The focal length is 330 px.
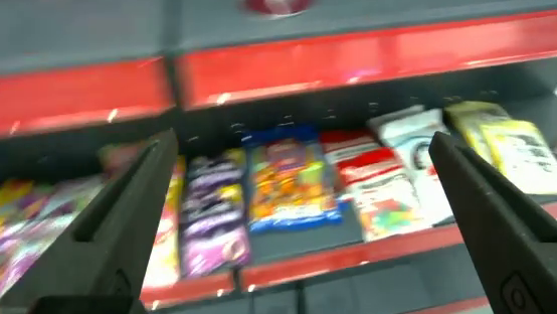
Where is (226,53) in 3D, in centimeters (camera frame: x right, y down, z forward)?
(-3.8, -7.8, 24.8)

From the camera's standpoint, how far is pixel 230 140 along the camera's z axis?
730 millimetres

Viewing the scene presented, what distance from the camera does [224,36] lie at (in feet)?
0.828

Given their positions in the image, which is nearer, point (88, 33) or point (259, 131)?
point (88, 33)

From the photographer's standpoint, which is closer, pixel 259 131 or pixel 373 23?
pixel 373 23

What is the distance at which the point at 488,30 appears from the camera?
0.270 m

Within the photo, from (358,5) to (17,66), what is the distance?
26.7cm

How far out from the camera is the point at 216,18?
0.278 meters

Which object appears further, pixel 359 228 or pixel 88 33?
pixel 359 228

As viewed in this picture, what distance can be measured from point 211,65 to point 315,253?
41.0cm

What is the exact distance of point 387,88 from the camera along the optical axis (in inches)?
28.27

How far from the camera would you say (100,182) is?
679mm

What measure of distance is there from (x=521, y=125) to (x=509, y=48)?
0.581 m

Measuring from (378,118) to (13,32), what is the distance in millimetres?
650

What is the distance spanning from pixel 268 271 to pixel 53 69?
0.438 meters

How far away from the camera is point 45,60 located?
9.40 inches

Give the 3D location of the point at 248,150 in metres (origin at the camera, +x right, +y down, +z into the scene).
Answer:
(-0.058, -0.013, 0.679)

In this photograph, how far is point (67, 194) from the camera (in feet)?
2.172

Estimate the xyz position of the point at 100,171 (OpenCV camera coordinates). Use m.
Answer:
(-0.388, 0.032, 0.721)

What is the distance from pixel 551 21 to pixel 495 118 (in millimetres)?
553

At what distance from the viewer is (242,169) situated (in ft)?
2.182
